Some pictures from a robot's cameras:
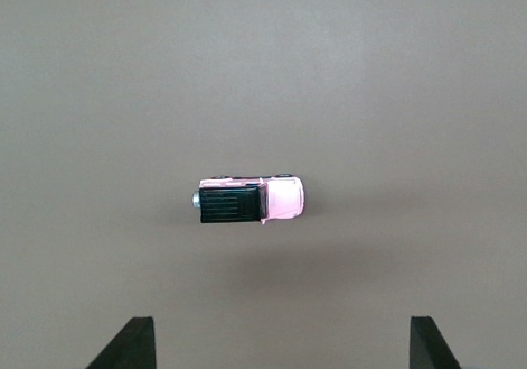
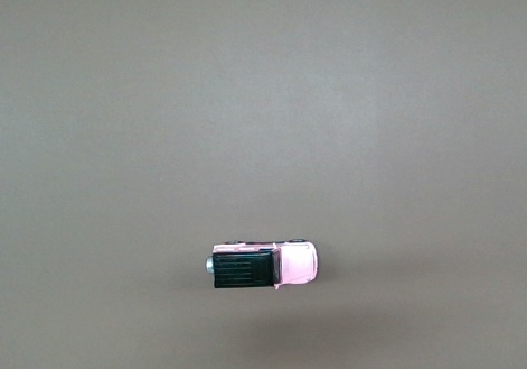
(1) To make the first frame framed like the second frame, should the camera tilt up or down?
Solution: up
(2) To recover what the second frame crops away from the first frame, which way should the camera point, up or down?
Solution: down
